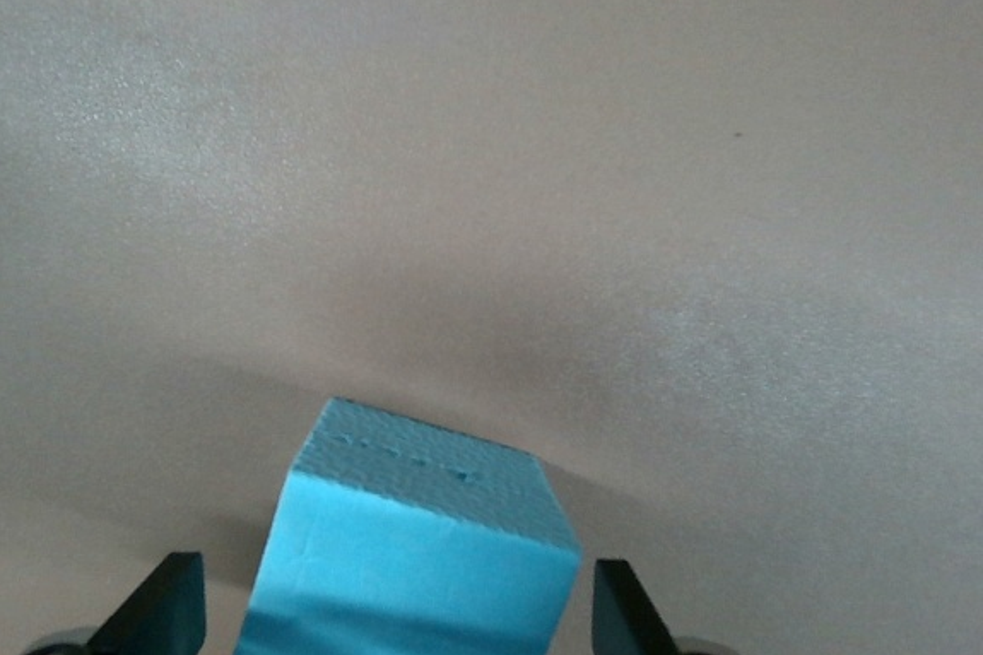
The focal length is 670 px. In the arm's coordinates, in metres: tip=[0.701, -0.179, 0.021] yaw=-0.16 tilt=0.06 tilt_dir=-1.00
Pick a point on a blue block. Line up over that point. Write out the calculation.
Blue block: at (423, 558)
Spot straight below the gripper: (399, 593)
Error right in the picture ≈ 0.006 m
Error up in the picture ≈ 0.025 m
Picture right, in the arm's axes = (cos(yaw), sin(yaw)) = (cos(-0.16), sin(-0.16)) = (0.987, -0.159)
Picture up, in the arm's axes = (-sin(yaw), cos(yaw)) = (0.159, 0.987)
Move = error right * picture right + error up * picture up = 0.006 * (0.987, -0.159) + 0.025 * (0.159, 0.987) = (0.010, 0.024) m
New position = tip + move = (0.701, -0.179) + (0.010, 0.024) = (0.711, -0.155) m
Length of the move = sqrt(0.010^2 + 0.024^2) = 0.026 m
Already lined up (within 0.02 m)? 0.026 >= 0.02, so no
